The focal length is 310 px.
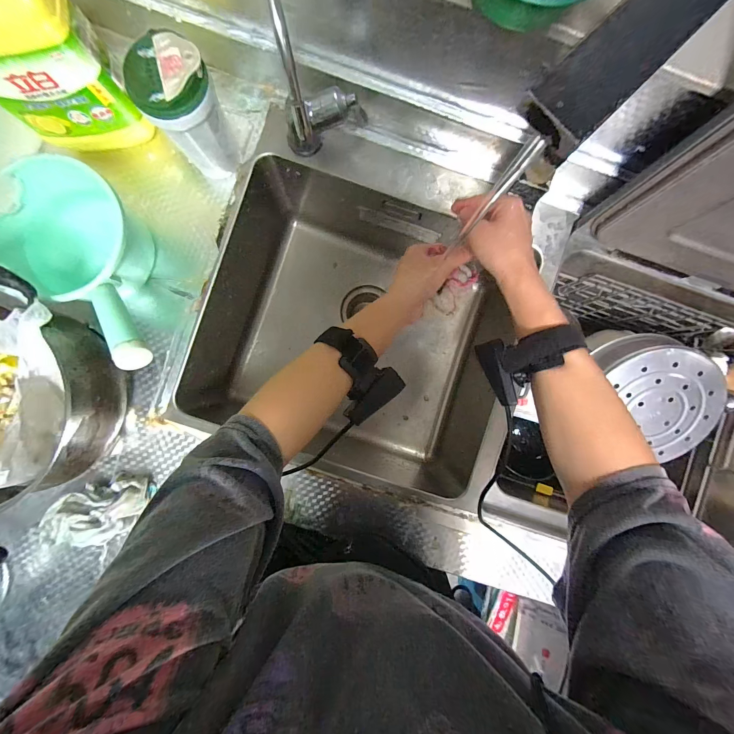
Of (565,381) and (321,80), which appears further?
(321,80)

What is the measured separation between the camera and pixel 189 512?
188 mm

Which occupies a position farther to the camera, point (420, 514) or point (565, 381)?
point (420, 514)

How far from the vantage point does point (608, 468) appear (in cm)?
24.1

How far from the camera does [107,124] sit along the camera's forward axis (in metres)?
0.41

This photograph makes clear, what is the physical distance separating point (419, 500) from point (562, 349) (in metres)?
0.31

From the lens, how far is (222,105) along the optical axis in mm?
466

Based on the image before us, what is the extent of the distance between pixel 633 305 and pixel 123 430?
0.91 meters

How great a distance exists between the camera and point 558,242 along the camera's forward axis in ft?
1.57

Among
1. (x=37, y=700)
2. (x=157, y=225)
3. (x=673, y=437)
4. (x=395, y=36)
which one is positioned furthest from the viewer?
(x=673, y=437)

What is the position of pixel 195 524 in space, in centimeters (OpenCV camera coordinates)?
(-10.0, 9.2, 18.4)

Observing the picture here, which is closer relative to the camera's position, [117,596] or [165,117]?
[117,596]

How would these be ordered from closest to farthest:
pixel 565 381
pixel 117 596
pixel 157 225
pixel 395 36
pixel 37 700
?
pixel 37 700, pixel 117 596, pixel 565 381, pixel 395 36, pixel 157 225

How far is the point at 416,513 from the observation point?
0.48m

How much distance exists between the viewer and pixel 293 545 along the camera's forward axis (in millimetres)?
459

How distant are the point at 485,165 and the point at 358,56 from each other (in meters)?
0.23

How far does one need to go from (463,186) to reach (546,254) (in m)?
0.17

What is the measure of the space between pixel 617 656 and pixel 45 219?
71.5 cm

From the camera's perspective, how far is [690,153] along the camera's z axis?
1.070 ft

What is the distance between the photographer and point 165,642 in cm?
14.1

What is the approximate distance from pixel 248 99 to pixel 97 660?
62.5 centimetres

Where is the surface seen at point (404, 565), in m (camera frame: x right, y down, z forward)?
(0.056, 0.296, 0.471)

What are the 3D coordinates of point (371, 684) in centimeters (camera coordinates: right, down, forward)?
(0.3, 18.8, 18.6)
